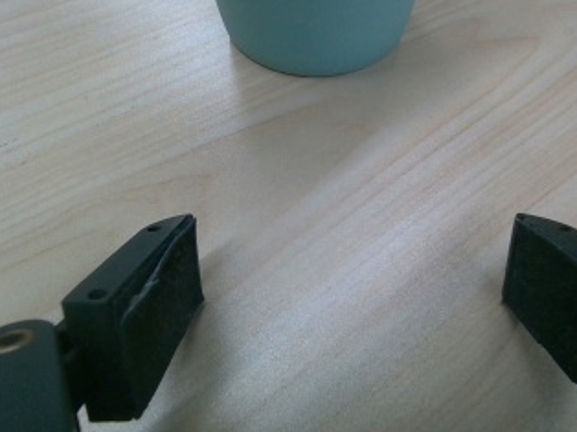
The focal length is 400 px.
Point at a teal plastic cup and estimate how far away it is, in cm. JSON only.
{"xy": [309, 32], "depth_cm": 12.2}
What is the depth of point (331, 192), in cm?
11.9
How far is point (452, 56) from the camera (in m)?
0.147
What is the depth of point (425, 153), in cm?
12.5
